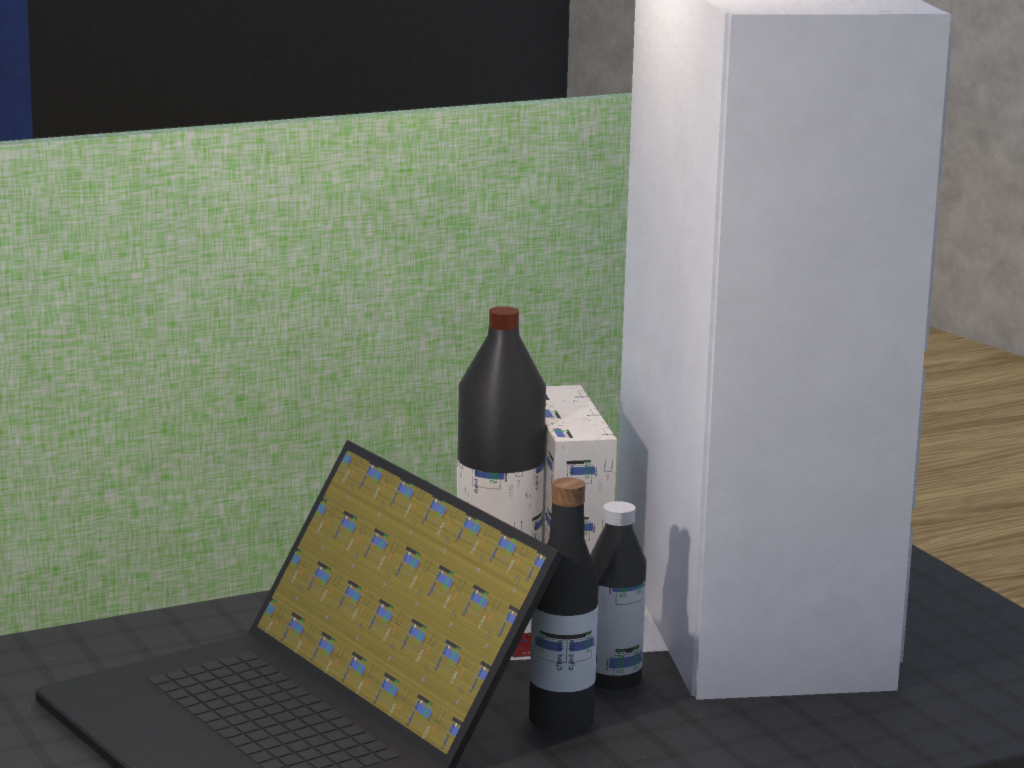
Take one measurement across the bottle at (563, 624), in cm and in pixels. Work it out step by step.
Actual size ≈ 23.7 cm
Endpoints: (560, 731), (569, 477)
Size in the image = sqrt((569 - 560)^2 + (731 - 477)^2) = 254 px
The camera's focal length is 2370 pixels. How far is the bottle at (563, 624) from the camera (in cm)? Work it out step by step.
Depth = focal length * actual size / size in the image = 2370 * 23.7 / 254 = 221.1 cm
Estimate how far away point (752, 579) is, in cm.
220.9
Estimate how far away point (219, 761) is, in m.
2.07
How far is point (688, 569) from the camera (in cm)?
224.5
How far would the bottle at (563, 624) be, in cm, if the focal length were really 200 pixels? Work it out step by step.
Depth = focal length * actual size / size in the image = 200 * 23.7 / 254 = 18.7 cm
